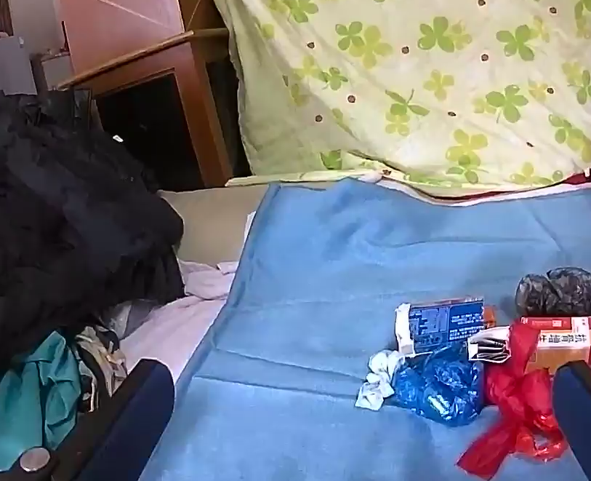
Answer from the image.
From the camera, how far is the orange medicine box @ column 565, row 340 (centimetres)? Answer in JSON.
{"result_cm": 37.3}
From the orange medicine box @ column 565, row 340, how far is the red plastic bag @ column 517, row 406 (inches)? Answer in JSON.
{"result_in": 3.7}
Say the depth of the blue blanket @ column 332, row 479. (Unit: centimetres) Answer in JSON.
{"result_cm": 37.2}
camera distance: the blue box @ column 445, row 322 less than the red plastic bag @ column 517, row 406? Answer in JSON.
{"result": false}
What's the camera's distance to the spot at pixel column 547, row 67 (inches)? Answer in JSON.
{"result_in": 35.4}
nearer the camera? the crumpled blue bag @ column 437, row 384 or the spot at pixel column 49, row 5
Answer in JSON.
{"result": "crumpled blue bag @ column 437, row 384"}
